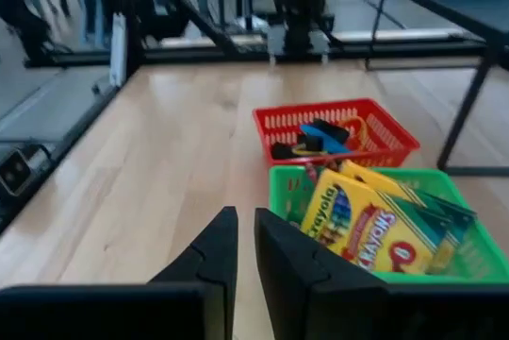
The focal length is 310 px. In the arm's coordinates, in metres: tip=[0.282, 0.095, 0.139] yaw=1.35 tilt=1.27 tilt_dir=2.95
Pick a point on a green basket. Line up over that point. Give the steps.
Green basket: pixel (471, 260)
Where the gripper would land: below the picture
Error right in the picture ≈ 0.159 m
Error up in the picture ≈ 0.056 m
Picture right, in the arm's axes = (cos(yaw), sin(yaw)) = (cos(1.35), sin(1.35)) = (0.219, 0.976)
Picture up, in the arm's axes = (-sin(yaw), cos(yaw)) = (-0.976, 0.219)
Move = error right × picture right + error up × picture up = 0.159 × (0.219, 0.976) + 0.056 × (-0.976, 0.219) = (-0.020, 0.167) m
Goal = tip + move = (0.282, 0.095) + (-0.020, 0.167) = (0.262, 0.262) m
Length of the move = √((-0.020)² + 0.167²) = 0.168 m
Lined up before moving (within 0.02 m)? 0.168 ≥ 0.02, so no
